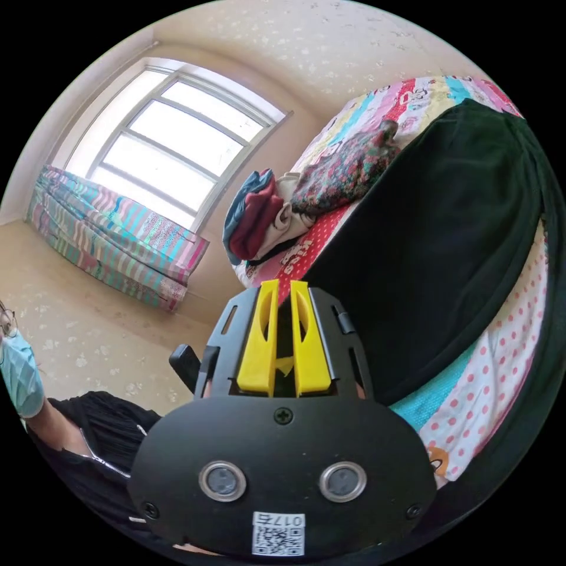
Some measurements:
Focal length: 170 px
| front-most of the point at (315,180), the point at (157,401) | The point at (315,180). |
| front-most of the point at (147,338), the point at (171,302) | The point at (147,338). |
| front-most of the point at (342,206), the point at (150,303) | The point at (342,206). |
